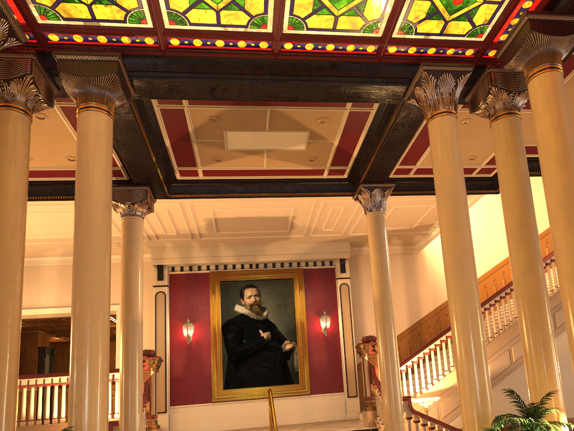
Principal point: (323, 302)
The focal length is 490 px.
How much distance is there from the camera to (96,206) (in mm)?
4932

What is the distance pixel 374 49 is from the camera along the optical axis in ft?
18.9

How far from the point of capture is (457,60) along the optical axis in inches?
239

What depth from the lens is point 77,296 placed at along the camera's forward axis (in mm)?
4735

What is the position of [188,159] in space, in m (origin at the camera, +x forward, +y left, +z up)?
(8.03, 2.30, 2.36)

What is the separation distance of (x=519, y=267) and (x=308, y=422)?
8.38 meters

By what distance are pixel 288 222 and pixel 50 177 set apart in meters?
5.08

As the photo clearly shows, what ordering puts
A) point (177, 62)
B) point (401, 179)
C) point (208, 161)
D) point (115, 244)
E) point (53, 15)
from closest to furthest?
point (53, 15), point (177, 62), point (208, 161), point (401, 179), point (115, 244)

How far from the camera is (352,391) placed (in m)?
13.0

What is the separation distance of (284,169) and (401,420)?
4.83 m

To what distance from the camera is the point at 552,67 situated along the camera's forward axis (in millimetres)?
5077

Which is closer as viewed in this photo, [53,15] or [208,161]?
[53,15]

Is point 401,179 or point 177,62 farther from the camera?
point 401,179

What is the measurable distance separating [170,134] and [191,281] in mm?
6169

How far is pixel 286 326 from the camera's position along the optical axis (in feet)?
43.1

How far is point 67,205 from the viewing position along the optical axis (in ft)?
31.6

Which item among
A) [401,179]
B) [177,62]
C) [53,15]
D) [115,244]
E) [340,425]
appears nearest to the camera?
[53,15]

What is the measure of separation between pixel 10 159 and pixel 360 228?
28.4ft

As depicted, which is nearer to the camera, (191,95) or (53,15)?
(53,15)

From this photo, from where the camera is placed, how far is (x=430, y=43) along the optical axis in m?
5.71

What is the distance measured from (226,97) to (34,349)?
11851 millimetres

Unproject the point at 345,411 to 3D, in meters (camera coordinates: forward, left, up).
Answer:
(12.93, -0.56, -2.88)

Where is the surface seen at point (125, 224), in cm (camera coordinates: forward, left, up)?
(812, 334, 129)
